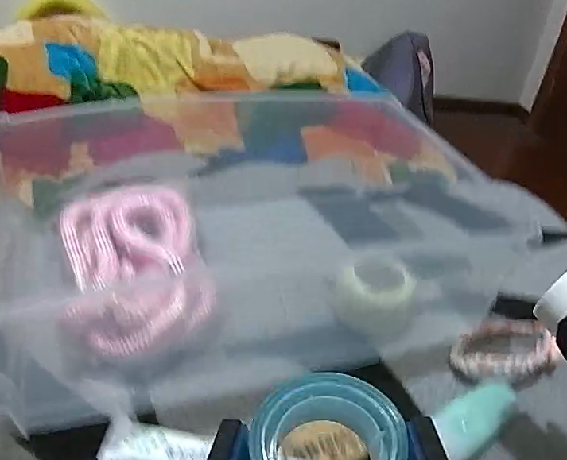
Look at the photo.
<question>camera to the pale tape roll at pixel (375,291) distance pls
Report lengths in inches.</question>
<answer>7.6</answer>
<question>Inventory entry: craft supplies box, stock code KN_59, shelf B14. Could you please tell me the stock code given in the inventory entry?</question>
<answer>KN_59</answer>
<question>what's the real distance the pale tape roll at pixel (375,291) to the colourful quilt at pixel (137,67)
Report lengths in inches.</question>
<answer>28.5</answer>
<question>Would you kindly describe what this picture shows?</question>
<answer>A clear plastic box holding a coiled pink cord and a pale roll sits on a grey surface, with a teal ring-shaped object at the bottom edge and a colourful quilt behind.</answer>
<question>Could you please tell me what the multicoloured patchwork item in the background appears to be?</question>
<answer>A quilt or blanket</answer>
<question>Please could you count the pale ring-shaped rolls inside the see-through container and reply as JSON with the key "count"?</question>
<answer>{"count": 1}</answer>
<question>The spot at pixel (153,453) and the mint tube at pixel (476,421): distance (inches)?</question>
<answer>5.3</answer>
